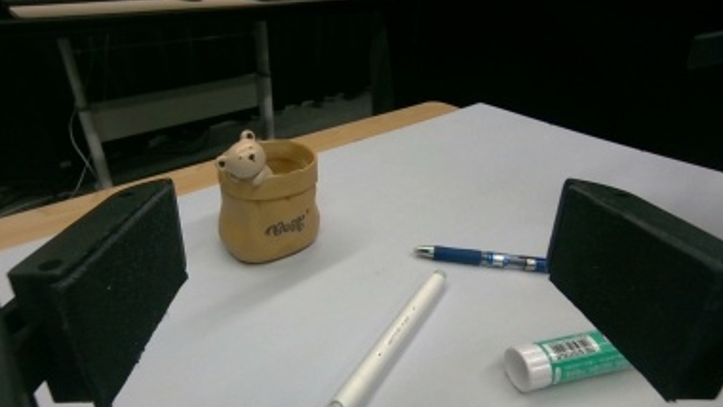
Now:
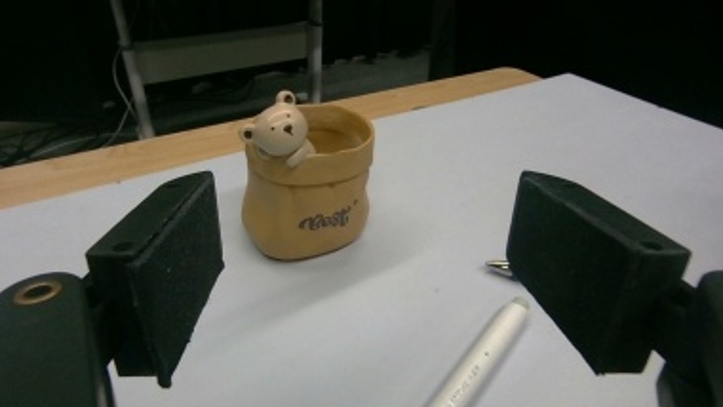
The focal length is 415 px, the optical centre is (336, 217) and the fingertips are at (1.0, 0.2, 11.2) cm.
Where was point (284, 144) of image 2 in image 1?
[249, 169]
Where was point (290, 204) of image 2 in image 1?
[257, 215]
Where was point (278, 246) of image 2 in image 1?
[250, 251]
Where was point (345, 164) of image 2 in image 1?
[296, 181]
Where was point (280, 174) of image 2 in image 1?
[248, 192]
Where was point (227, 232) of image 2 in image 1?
[206, 248]
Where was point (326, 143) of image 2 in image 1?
[280, 168]
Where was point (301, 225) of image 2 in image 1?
[267, 232]
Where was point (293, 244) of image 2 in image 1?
[262, 248]
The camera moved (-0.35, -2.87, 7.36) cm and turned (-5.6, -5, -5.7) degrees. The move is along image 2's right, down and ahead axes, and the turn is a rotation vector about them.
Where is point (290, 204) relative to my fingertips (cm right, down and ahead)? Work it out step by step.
Match in image 1: (257, 215)
Lens distortion: small
Corrected for the turn = (257, 215) rotated by (5.6, 5, 5.7) degrees = (296, 169)
Parallax in y = 169 - 204 = -35 px
Pixels from centre = 169 - 217 = -48 px
Depth = (focal length · move down - pixels from centre · move ahead) / parallax = (415 · (-2.87) - (-48) · 7.36) / (-35) = (-1191.05 - (-353.28)) / (-35) = -837.77 / (-35) = 23.9 cm
Right of the camera = (x - centre x) · depth / focal length = (290 - 336) · 23.9 / 415 = -2.6 cm
Down from the camera = (y - centre y) · depth / focal length = (204 - 217) · 23.9 / 415 = -0.7 cm
From the fingertips = (right, down, depth) - fingertips = (-2.6, -0.7, 23.9) - (1.0, 0.2, 11.2) = (-3.6, -0.9, 12.7) cm
Between the fingers? no
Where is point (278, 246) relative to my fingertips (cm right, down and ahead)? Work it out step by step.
Match in image 1: (250, 251)
Lens distortion: small
Corrected for the turn = (250, 251) rotated by (5.6, 5, 5.7) degrees = (286, 203)
Parallax in y = 203 - 246 = -43 px
Pixels from centre = 203 - 217 = -14 px
Depth = (focal length · move down - pixels from centre · move ahead) / parallax = (415 · (-2.87) - (-14) · 7.36) / (-43) = (-1191.05 - (-103.04)) / (-43) = -1088.01 / (-43) = 25.3 cm
Right of the camera = (x - centre x) · depth / focal length = (278 - 336) · 25.3 / 415 = -3.5 cm
Down from the camera = (y - centre y) · depth / focal length = (246 - 217) · 25.3 / 415 = 1.8 cm
From the fingertips = (right, down, depth) - fingertips = (-3.5, 1.8, 25.3) - (1.0, 0.2, 11.2) = (-4.5, 1.6, 14.1) cm
Between the fingers? no
